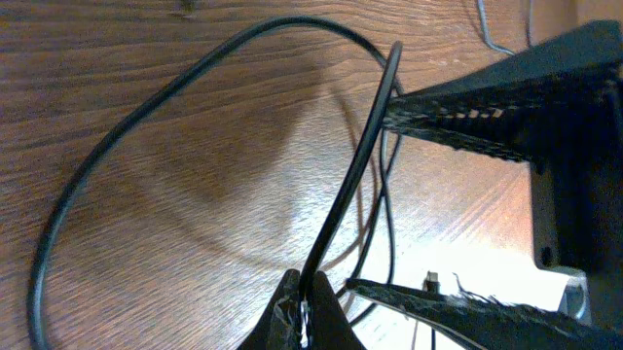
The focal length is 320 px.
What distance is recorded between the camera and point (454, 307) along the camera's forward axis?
0.087 m

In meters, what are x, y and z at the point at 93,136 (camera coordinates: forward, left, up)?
(0.097, 0.068, 0.012)

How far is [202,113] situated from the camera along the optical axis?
120mm

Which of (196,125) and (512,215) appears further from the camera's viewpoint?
(512,215)

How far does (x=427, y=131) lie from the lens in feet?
0.457

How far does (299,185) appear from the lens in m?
0.154

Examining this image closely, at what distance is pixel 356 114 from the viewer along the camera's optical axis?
18.2cm

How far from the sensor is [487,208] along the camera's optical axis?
33.3cm

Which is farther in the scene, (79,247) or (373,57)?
(373,57)

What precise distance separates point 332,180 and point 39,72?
12.4cm

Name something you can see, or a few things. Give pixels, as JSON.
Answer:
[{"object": "thin black cable", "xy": [348, 187]}]

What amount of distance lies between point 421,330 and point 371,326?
7.2 centimetres

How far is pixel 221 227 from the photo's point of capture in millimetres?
127

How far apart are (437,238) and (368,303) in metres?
0.095

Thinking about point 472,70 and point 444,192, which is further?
point 472,70

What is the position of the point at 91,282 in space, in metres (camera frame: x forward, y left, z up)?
(0.098, 0.069, -0.033)

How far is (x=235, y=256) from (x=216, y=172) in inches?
1.42

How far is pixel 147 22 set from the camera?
10.6cm
